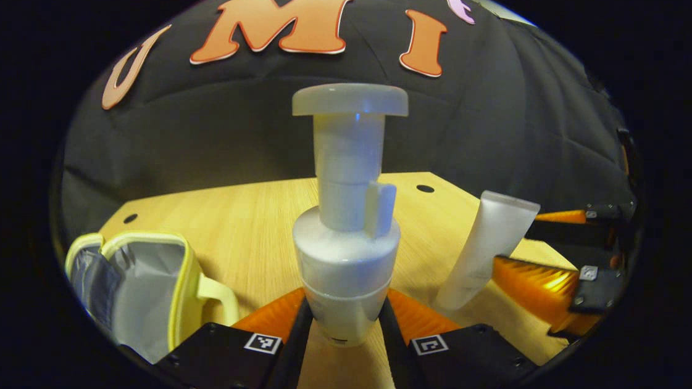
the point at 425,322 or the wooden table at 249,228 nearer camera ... The point at 425,322
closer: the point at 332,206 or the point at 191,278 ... The point at 332,206
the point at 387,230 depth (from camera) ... 8 cm
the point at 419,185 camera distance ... 58 cm
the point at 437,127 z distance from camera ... 61 cm
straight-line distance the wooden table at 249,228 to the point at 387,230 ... 34 cm
